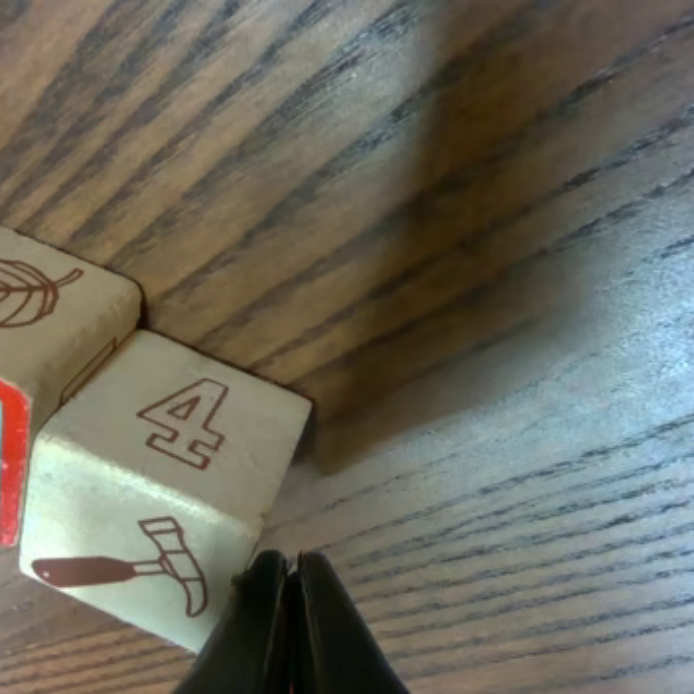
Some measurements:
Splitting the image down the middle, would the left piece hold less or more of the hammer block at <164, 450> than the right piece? More.
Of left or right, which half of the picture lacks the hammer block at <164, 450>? Right.
